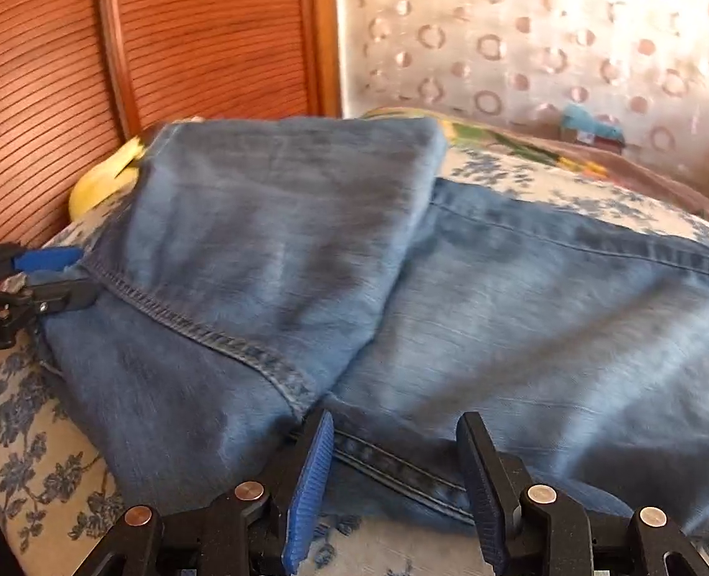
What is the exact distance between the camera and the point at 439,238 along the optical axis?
22.3 centimetres

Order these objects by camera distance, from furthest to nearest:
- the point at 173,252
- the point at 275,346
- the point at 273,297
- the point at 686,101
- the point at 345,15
the point at 345,15, the point at 686,101, the point at 173,252, the point at 273,297, the point at 275,346

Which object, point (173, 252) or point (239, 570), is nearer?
point (239, 570)

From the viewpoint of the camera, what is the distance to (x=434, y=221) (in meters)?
0.233

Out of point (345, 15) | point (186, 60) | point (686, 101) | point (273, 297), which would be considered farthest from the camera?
point (345, 15)

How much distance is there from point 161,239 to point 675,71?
6.732ft

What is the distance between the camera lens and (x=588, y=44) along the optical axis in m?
1.288

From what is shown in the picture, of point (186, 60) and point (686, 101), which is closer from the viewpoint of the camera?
point (186, 60)

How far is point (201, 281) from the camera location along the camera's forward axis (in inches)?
7.37

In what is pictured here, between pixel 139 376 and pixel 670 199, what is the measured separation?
130.6 cm

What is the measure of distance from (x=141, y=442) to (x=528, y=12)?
2.055m

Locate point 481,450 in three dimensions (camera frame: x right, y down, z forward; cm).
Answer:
(3.2, 4.1, 8.8)

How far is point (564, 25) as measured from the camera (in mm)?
1296

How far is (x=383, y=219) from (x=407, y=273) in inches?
1.28

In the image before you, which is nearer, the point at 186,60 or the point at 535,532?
the point at 535,532

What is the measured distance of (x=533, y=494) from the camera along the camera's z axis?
67 mm

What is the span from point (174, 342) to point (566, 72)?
200.5 centimetres

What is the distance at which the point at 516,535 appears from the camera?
6.1cm

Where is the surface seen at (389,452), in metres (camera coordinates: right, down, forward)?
(0.011, 0.053, 0.116)

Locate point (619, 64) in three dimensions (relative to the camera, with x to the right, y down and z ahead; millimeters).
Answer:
(1199, -1106, 1261)

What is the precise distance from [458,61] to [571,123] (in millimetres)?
660

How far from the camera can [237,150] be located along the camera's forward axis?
28.1cm

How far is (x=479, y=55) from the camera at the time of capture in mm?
1624
